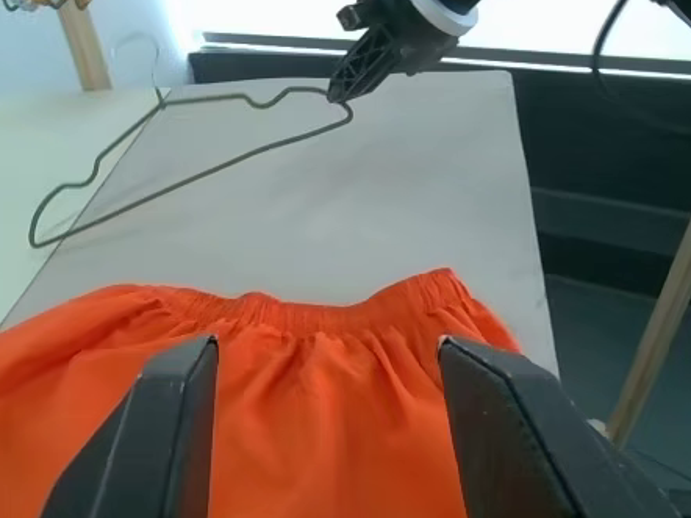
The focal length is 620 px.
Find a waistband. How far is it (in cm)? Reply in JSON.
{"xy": [427, 293], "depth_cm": 37.8}
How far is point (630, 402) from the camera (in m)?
0.93
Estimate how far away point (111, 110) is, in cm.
72.6
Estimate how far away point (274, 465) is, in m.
0.31
